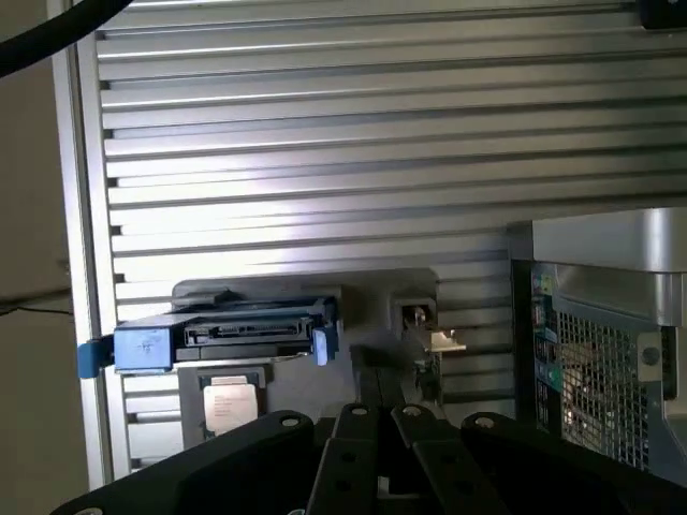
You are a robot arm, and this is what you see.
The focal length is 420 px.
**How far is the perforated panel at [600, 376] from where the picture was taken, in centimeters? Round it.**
25cm

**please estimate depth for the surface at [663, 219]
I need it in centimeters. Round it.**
19cm

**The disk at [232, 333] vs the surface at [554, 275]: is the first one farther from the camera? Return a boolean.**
false

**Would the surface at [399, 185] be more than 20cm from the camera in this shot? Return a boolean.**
true

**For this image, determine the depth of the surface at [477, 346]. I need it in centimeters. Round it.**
36cm

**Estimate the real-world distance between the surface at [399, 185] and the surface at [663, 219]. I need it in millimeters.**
197mm

